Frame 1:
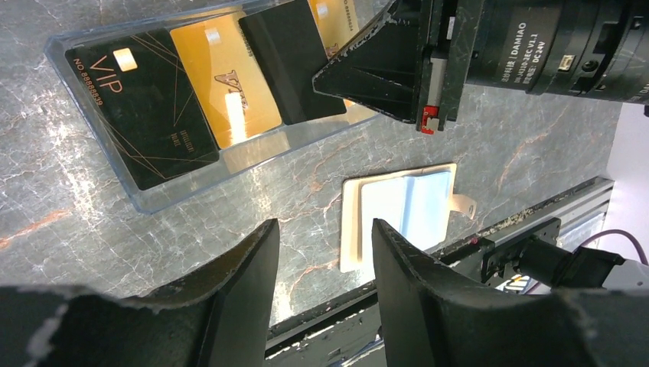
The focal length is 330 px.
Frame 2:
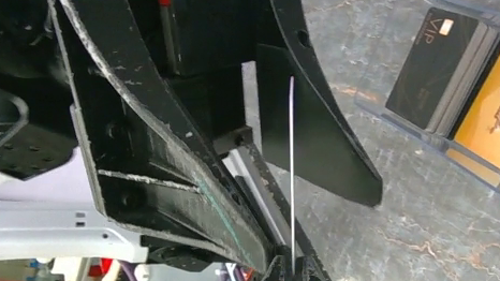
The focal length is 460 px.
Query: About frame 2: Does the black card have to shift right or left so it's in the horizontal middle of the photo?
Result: left
